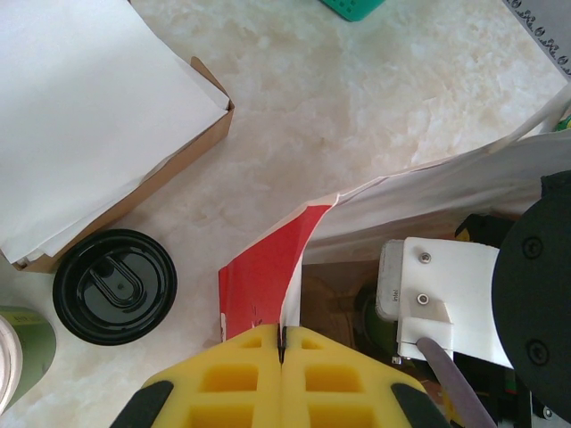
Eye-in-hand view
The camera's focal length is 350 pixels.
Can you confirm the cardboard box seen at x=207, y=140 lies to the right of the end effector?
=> no
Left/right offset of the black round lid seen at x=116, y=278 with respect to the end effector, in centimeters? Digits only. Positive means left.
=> 13.5
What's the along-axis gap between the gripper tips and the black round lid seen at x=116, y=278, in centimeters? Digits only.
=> 16.3
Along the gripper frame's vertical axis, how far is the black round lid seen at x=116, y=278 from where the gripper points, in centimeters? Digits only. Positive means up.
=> -9.8
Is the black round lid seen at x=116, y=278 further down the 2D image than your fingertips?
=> no
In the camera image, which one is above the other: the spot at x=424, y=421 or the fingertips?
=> the fingertips
